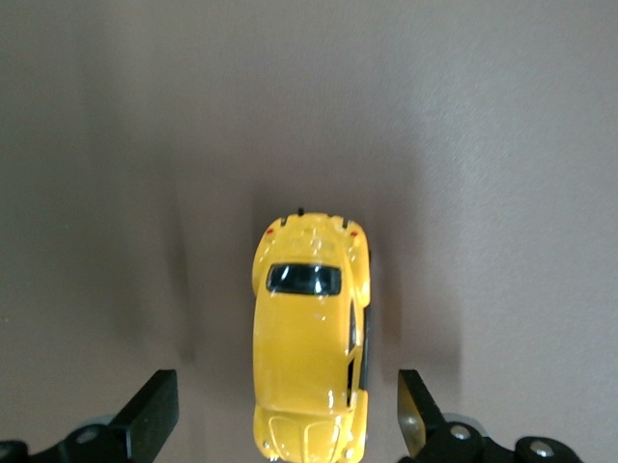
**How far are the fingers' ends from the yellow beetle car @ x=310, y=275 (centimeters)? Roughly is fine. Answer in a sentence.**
I estimate 6 cm.

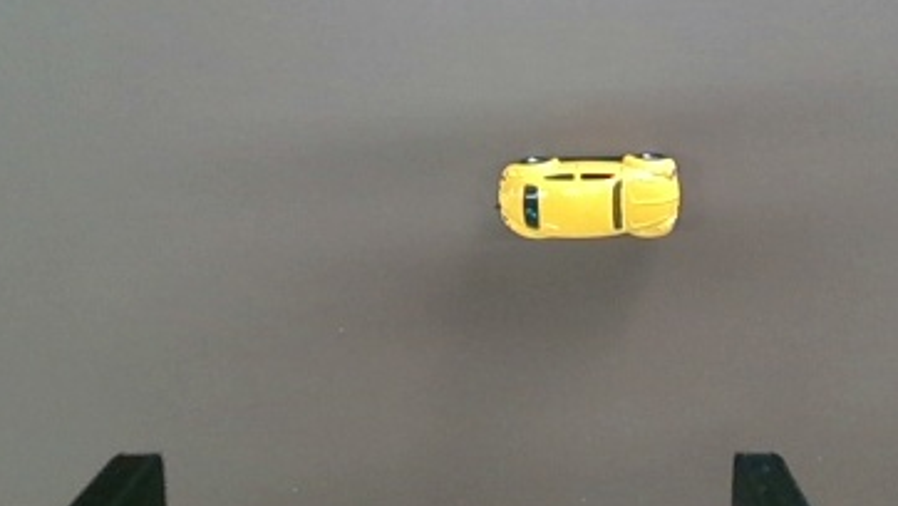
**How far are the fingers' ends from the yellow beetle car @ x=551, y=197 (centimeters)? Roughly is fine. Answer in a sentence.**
I estimate 39 cm.

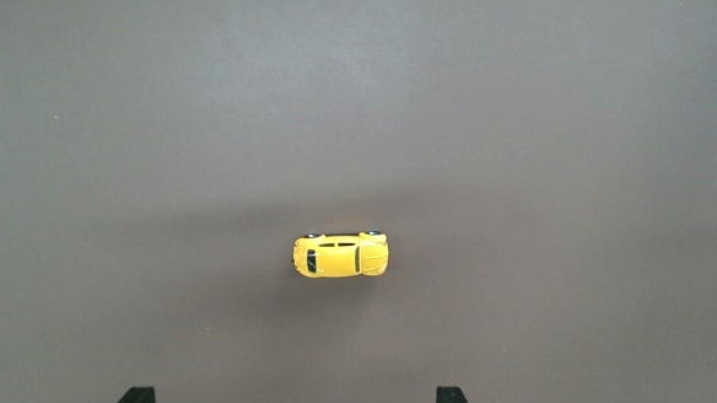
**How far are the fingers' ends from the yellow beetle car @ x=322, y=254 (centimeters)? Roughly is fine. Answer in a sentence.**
I estimate 35 cm.

